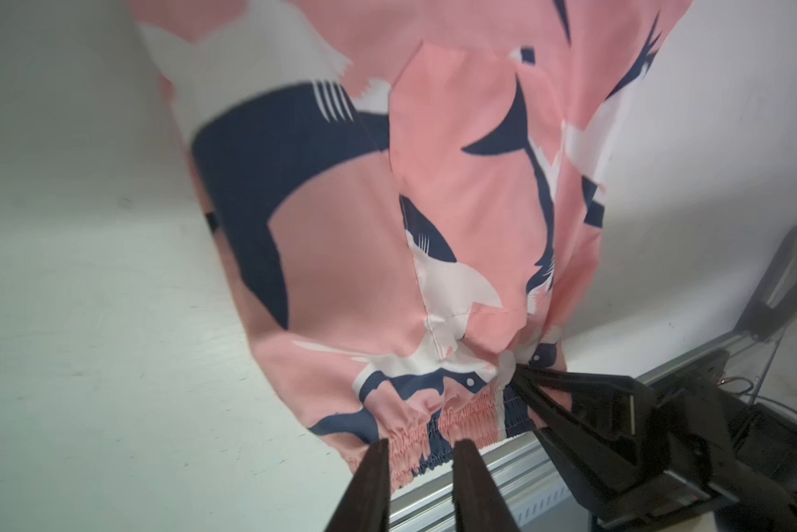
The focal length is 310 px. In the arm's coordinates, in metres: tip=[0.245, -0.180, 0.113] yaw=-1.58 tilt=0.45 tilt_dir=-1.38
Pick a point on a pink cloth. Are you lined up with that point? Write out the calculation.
Pink cloth: pixel (397, 135)
Spot straight below the gripper: (369, 343)
Gap right in the picture ≈ 0.026 m
Gap up in the picture ≈ 0.085 m
Picture right, in the arm's axes = (cos(yaw), sin(yaw)) = (cos(-1.58), sin(-1.58)) = (-0.009, -1.000)
Picture up, in the arm's axes = (-sin(yaw), cos(yaw)) = (1.000, -0.009)
Move = gap right × picture right + gap up × picture up = 0.026 × (-0.009, -1.000) + 0.085 × (1.000, -0.009) = (0.085, -0.027) m
Goal = tip + move = (0.245, -0.180) + (0.085, -0.027) = (0.330, -0.207) m
Length of the move = √(0.085² + (-0.027)²) = 0.089 m
Lined up (within 0.02 m)? 0.089 ≥ 0.02, so no
